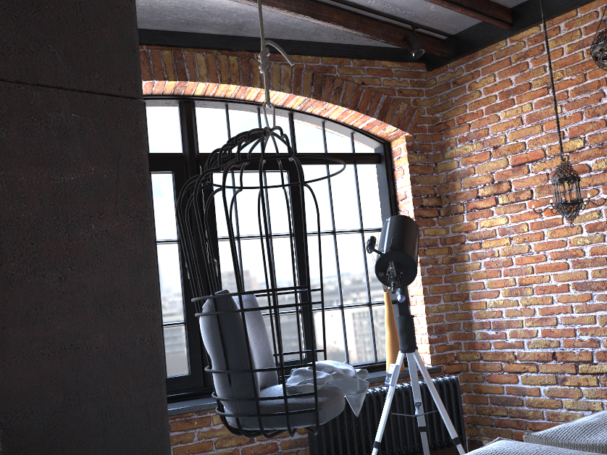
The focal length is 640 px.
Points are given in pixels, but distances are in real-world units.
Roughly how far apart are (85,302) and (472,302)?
12.3 feet

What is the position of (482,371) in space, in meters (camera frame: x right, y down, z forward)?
(1.19, 0.96, 4.23)

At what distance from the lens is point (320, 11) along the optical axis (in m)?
3.69

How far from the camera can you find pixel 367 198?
139ft

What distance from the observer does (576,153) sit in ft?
12.3

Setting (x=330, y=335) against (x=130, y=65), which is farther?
(x=330, y=335)

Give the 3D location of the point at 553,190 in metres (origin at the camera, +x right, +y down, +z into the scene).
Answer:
(1.51, -0.22, 3.86)

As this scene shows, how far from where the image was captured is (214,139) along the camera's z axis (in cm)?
4258

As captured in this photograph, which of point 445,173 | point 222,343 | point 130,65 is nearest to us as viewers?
point 130,65

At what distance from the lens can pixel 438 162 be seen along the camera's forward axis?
14.9 feet

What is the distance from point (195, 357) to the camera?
13.0ft

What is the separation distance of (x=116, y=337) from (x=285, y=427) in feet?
4.86

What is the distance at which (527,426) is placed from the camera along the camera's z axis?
398 cm

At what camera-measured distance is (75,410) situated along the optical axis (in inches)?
31.8

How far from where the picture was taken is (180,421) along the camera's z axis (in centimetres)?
362

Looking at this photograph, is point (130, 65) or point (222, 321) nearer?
point (130, 65)

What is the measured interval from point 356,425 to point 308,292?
1.86 meters

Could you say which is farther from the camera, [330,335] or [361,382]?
[330,335]

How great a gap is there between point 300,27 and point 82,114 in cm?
334

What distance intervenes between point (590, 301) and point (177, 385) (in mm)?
2494

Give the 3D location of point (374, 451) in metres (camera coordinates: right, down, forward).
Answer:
(0.36, 1.13, 3.22)

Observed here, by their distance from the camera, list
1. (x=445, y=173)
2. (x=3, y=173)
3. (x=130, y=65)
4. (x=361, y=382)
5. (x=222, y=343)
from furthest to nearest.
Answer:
(x=445, y=173)
(x=361, y=382)
(x=222, y=343)
(x=130, y=65)
(x=3, y=173)

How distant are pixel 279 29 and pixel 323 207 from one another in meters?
38.5
